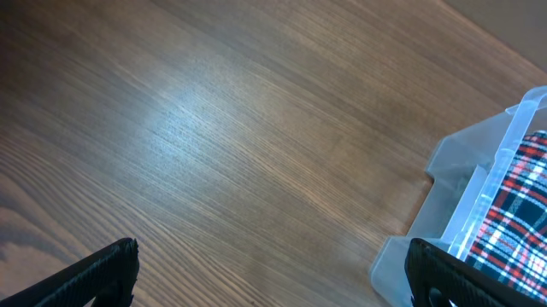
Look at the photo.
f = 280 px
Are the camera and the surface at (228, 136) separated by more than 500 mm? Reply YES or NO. NO.
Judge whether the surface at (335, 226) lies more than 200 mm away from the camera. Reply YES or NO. YES.
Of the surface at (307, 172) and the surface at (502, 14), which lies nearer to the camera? The surface at (307, 172).
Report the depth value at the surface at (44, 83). 342 mm.
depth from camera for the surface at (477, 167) 274 mm.
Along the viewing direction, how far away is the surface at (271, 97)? 374 mm.
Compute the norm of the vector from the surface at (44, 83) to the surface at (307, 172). 348 mm.
